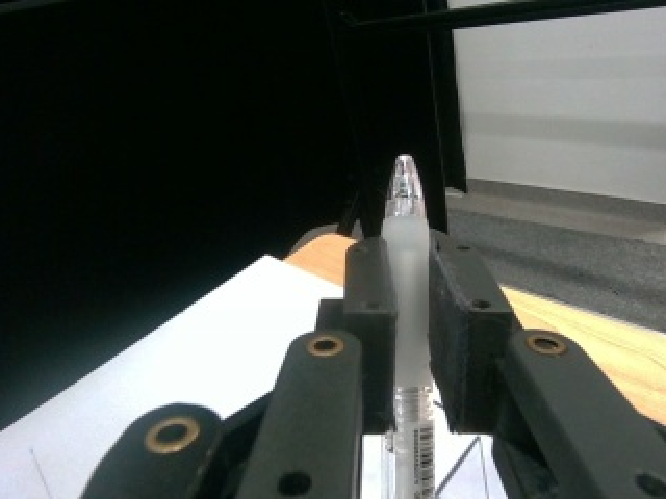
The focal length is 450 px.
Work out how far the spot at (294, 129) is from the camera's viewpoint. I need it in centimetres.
120 cm from the camera.
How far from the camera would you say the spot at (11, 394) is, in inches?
About 32 in from the camera.
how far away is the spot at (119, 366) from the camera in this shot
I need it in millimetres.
Its depth is about 470 mm.
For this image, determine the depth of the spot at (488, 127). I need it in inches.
It's roughly 65 in from the lens.
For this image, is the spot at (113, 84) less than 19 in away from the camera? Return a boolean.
false
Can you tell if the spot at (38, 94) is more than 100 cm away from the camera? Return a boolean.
false
